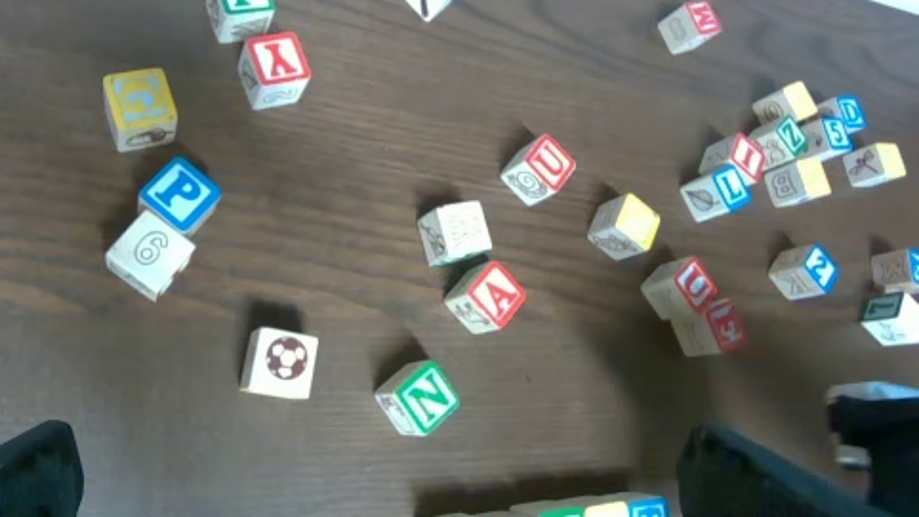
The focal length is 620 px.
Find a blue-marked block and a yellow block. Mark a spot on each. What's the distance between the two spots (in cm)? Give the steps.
Blue-marked block: at (182, 193), depth ≈ 30.7 cm
Yellow block: at (138, 98), depth ≈ 31.1 cm
Offset in the image plane ≈ 5.4 cm
Depth offset = 31.1 − 30.7 = 0.4 cm
Distance = √(offset in the image plane² + depth offset²) = √(5.4² + 0.4²) = 5.4 cm
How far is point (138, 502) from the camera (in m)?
0.29
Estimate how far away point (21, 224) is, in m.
0.30
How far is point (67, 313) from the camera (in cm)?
30.2
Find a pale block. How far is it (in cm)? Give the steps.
Position in the image: (283, 351)
Opposite edges: (247, 357), (312, 370)
Size in the image = √((312 − 247)² + (370 − 357)²) = 66 px
Real size ≈ 3.3 cm
Distance = focal length × real size ÷ size in the image = 620 × 3.3 ÷ 66 = 31.0 cm
